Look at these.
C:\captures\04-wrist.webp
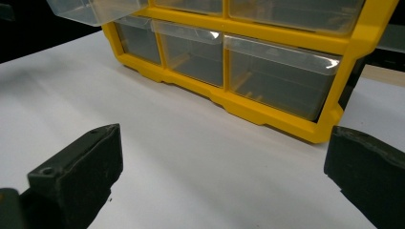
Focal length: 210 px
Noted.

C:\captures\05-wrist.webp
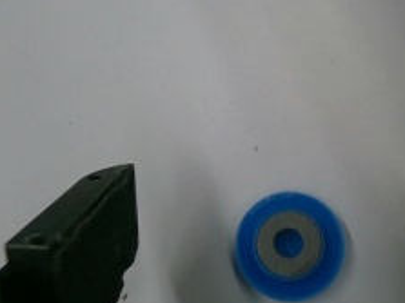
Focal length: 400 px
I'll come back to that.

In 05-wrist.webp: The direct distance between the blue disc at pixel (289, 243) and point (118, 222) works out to 5.1 cm.
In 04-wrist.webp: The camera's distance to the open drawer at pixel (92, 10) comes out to 23.7 cm.
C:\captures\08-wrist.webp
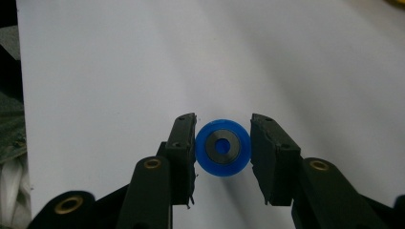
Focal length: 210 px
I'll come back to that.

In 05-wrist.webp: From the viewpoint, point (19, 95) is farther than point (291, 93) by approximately 2.3 cm.
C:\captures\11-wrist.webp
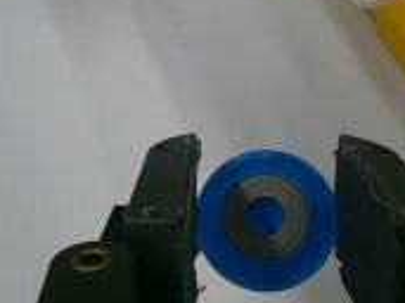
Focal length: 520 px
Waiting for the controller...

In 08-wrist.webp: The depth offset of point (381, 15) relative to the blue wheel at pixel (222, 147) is 7.3 cm.
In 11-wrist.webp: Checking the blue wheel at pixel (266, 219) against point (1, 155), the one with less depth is the blue wheel at pixel (266, 219).
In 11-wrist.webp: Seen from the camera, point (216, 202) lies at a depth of 8.9 cm.
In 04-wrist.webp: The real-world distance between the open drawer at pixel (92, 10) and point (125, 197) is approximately 21.0 cm.
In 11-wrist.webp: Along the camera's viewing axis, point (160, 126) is 27.6 cm out.
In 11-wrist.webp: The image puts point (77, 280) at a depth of 6.5 cm.
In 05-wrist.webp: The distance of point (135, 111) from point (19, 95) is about 4.6 cm.
